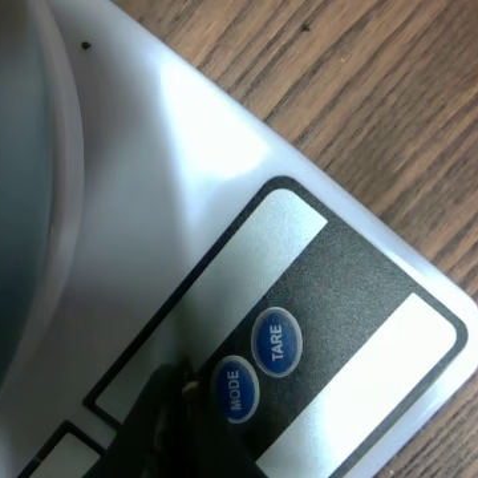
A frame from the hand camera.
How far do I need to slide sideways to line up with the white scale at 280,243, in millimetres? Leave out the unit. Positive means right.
+22

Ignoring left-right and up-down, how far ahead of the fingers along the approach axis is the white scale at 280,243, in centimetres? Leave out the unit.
1.2

